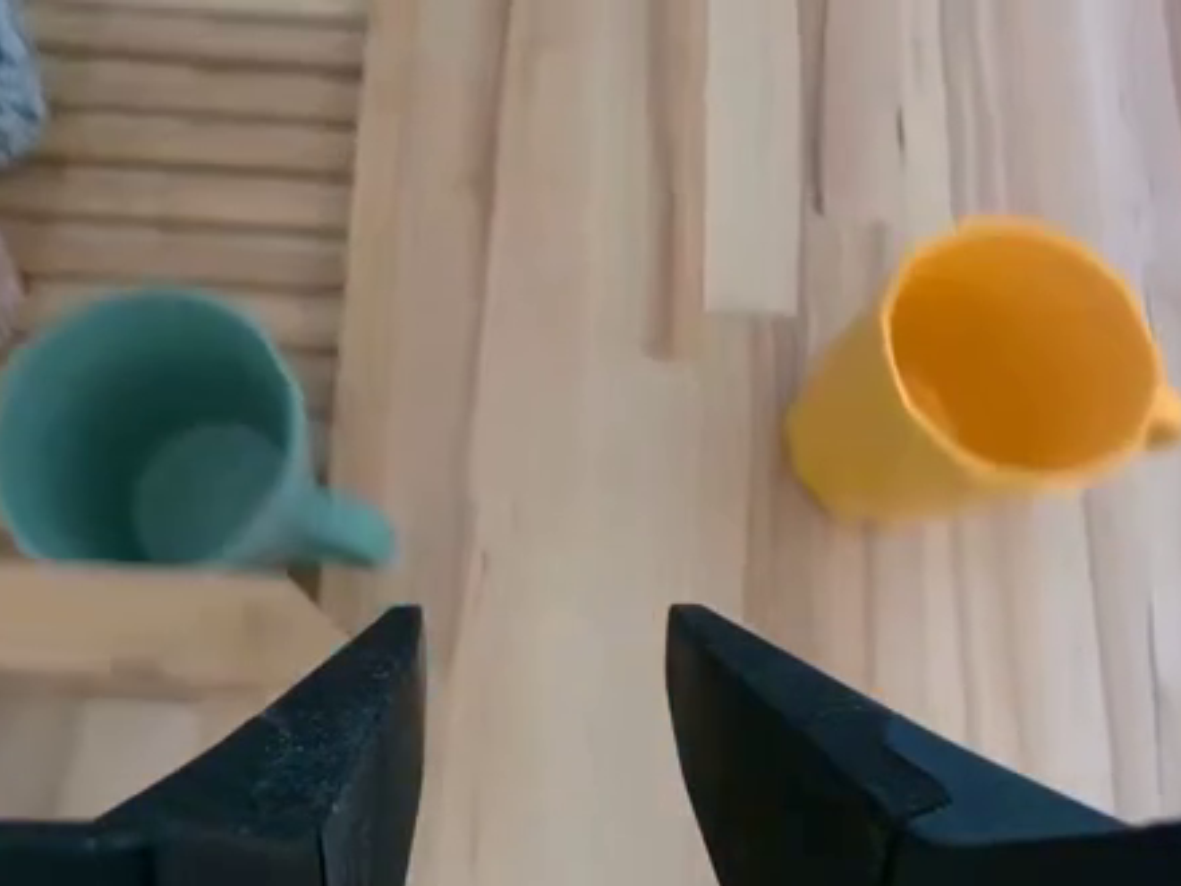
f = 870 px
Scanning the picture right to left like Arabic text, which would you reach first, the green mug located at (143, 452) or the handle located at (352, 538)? the handle
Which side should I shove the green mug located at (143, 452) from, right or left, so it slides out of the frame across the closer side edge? right
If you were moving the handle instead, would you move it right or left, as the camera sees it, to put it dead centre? right
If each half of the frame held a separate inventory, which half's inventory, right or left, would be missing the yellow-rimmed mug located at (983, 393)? left
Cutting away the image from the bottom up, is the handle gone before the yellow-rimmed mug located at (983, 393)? yes
